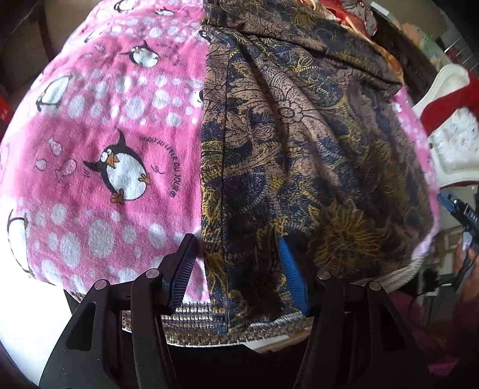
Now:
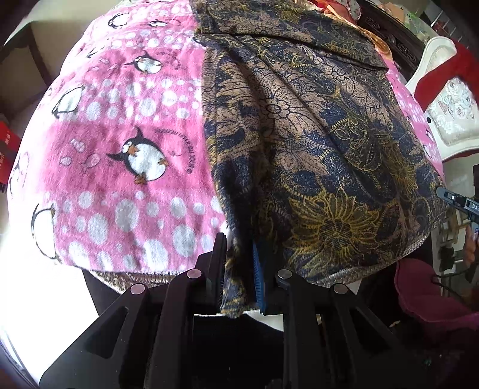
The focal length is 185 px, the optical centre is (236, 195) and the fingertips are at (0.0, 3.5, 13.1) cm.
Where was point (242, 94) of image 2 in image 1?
[254, 98]
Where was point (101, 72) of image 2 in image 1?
[93, 61]
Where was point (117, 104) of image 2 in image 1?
[103, 100]
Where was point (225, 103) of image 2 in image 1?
[236, 108]
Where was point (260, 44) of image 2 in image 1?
[265, 45]
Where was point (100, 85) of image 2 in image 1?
[88, 76]
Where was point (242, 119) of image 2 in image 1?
[251, 130]
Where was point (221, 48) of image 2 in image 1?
[235, 44]
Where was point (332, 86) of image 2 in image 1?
[338, 94]
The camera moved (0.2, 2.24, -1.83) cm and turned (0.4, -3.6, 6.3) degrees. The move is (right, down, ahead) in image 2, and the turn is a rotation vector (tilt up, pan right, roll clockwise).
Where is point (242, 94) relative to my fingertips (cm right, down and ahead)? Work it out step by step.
Match in image 1: (254, 98)
Lens distortion: too large to triangulate
Depth by eye ≈ 15.5 cm
Right of the camera ≈ 0.5 cm
Down from the camera ≈ -9.6 cm
Offset = (right, down, depth) − fingertips = (0.5, -9.6, 15.5) − (0.0, 3.5, 13.1) = (0.5, -13.1, 2.4) cm
If I closed now, would that point be between the fingertips? no
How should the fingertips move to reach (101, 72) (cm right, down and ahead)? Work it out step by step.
Match in image 1: (93, 61)
Lens distortion: too large to triangulate
Depth by eye ≈ 14.3 cm
Right of the camera ≈ -16.8 cm
Down from the camera ≈ -15.3 cm
Offset = (right, down, depth) − fingertips = (-16.8, -15.3, 14.3) − (0.0, 3.5, 13.1) = (-16.8, -18.8, 1.2) cm
If I closed now, would that point be between the fingertips? no
